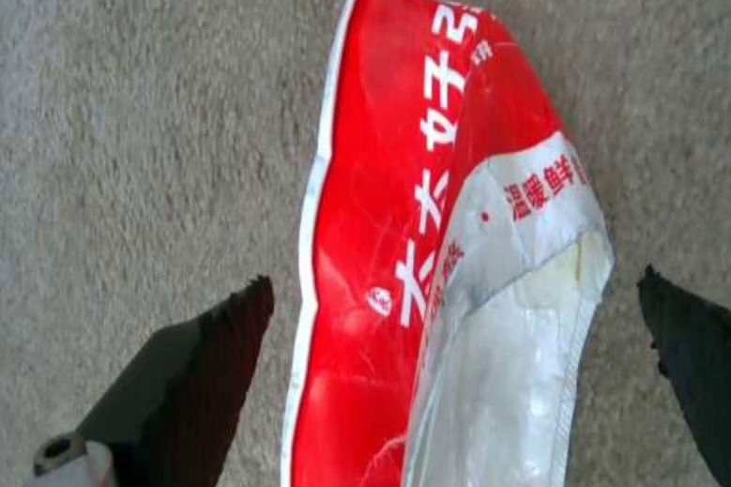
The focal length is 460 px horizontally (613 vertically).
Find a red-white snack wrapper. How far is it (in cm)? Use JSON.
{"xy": [456, 260], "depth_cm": 10.0}
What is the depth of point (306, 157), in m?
0.18
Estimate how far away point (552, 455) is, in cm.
15.2
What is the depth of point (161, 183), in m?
0.21
